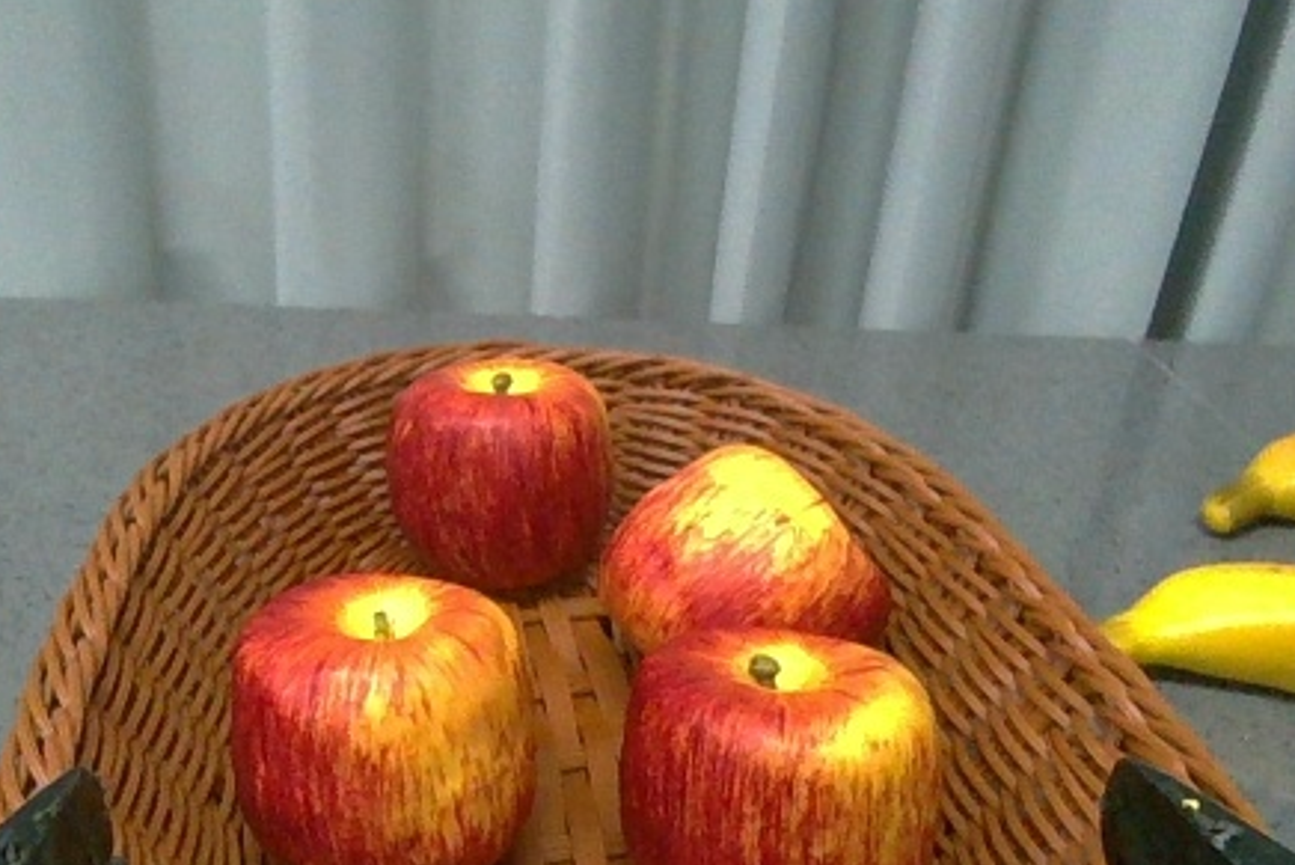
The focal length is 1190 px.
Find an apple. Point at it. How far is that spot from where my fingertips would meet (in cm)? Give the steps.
Where the fingertips would meet: at (597, 747), depth ≈ 10.2 cm
Apple: at (779, 795), depth ≈ 22.6 cm
Ahead = object depth − fingertip depth = 22.6 − 10.2 = 12.4 cm
Right of the fingertips ≈ 4.8 cm
Down from the fingertips ≈ 3.2 cm
Straight-line distance = √(ahead² + right² + down²) = √(12.4² + 4.8² + 3.2²) = 13.7 cm
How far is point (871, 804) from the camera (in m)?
0.227
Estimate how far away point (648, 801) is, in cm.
24.4
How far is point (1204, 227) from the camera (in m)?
0.641
